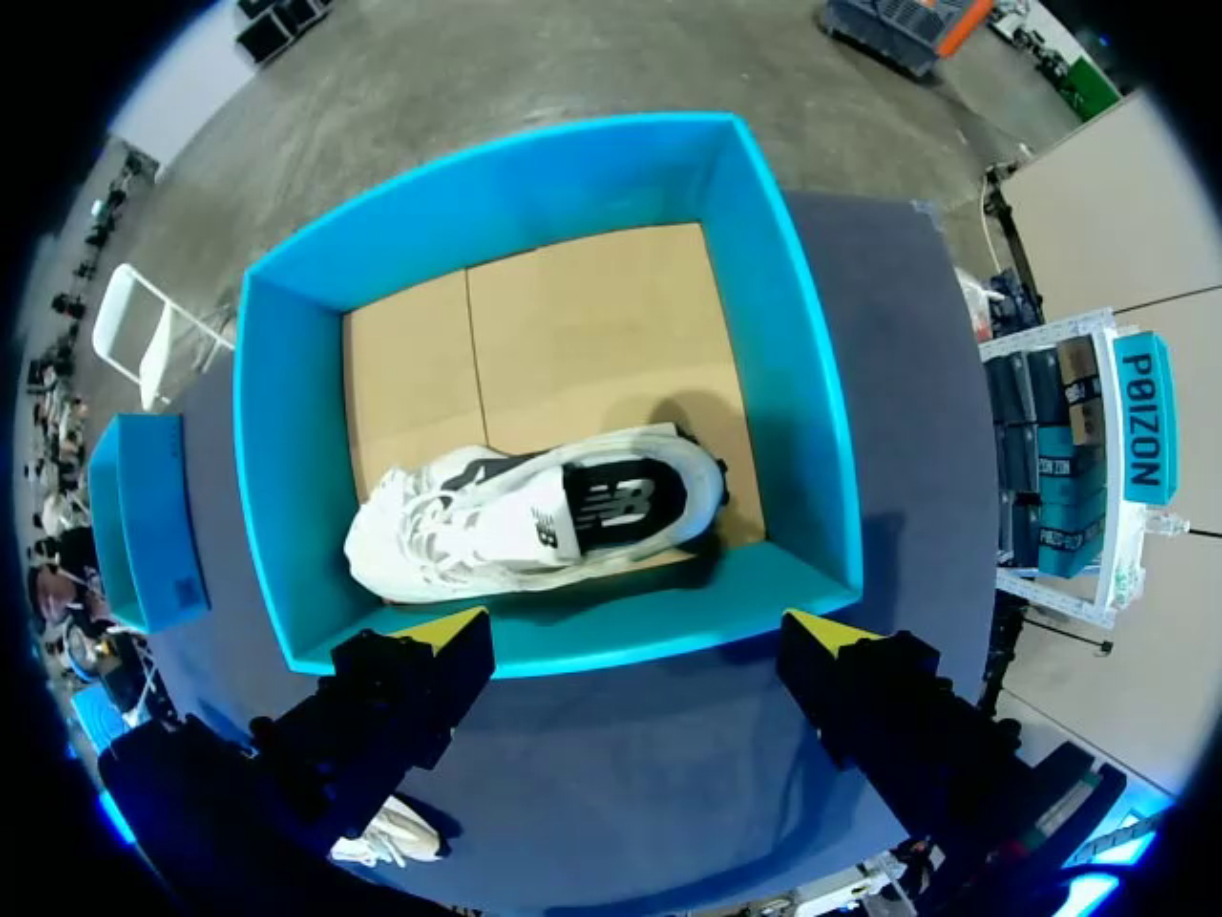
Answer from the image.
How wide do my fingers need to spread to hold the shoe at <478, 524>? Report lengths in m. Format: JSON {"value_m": 0.080}
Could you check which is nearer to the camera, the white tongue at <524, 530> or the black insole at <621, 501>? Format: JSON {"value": "white tongue"}
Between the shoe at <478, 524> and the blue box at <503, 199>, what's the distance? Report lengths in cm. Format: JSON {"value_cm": 22.3}
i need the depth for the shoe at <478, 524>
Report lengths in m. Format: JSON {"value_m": 0.229}
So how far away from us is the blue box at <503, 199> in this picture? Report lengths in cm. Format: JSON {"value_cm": 22.5}
